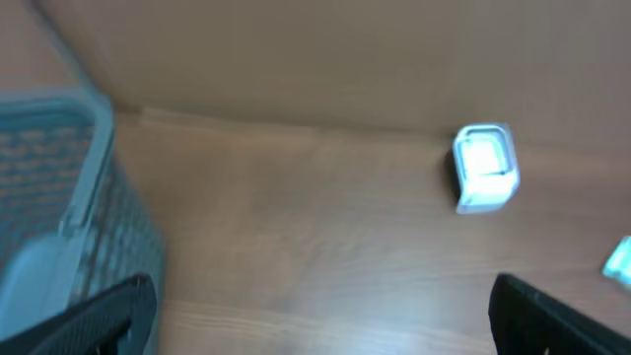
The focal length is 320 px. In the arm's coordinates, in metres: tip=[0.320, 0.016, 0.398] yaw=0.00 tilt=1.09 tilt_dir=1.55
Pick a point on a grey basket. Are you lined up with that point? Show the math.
Grey basket: at (82, 238)
Spot straight below the gripper: below the image
Gap right in the image ≈ -0.184 m
Gap up in the image ≈ 0.083 m
Image right, in the arm's axes = (cos(yaw), sin(yaw)) = (cos(0.00), sin(0.00)) = (1.000, 0.000)
Image up, in the arm's axes = (-sin(yaw), cos(yaw)) = (0.000, 1.000)
Move = gap right · image right + gap up · image up = -0.184 · (1.000, 0.000) + 0.083 · (0.000, 1.000) = (-0.184, 0.083) m
New position = tip + move = (0.320, 0.016) + (-0.184, 0.083) = (0.136, 0.099) m
Length of the move = √((-0.184)² + 0.083²) = 0.202 m
Lined up (within 0.02 m)? 0.202 ≥ 0.02, so no
